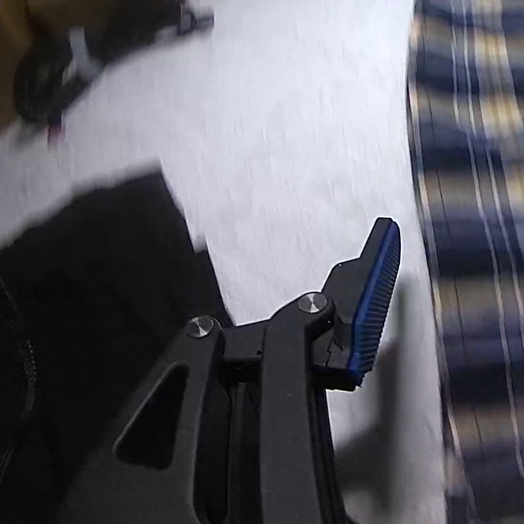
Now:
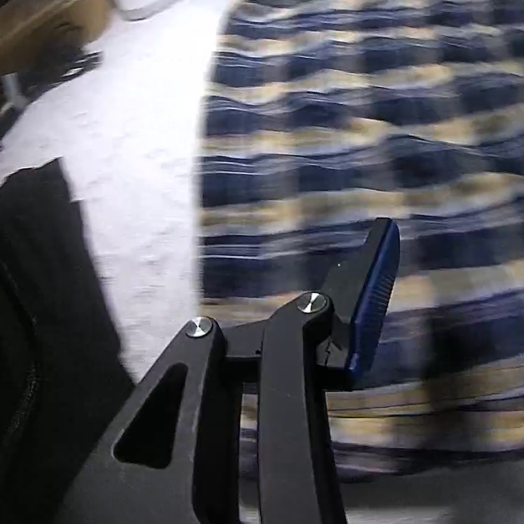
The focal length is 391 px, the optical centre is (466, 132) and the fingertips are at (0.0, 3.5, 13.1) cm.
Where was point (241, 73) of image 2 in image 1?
[449, 70]
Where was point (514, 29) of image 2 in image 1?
out of view
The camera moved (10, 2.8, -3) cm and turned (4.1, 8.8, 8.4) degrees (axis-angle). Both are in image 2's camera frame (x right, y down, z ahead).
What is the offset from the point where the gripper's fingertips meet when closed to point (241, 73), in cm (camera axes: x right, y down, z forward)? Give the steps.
Same point in image 1: (449, 70)
Lens distortion: too large to triangulate
Depth ≈ 20.8 cm
Right of the camera ≈ -13.7 cm
Down from the camera ≈ -3.6 cm
Offset = (right, down, depth) - fingertips = (-13.7, -3.6, 20.8) - (0.0, 3.5, 13.1) = (-13.7, -7.1, 7.7) cm
Between the fingers? no
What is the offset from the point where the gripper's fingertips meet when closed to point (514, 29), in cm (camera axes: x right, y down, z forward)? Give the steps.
Same point in image 1: out of view, so can't triangulate
Depth ≈ 26.5 cm
Right of the camera ≈ 3.3 cm
Down from the camera ≈ -7.2 cm
Offset = (right, down, depth) - fingertips = (3.3, -7.2, 26.5) - (0.0, 3.5, 13.1) = (3.3, -10.7, 13.4) cm
Between the fingers? no
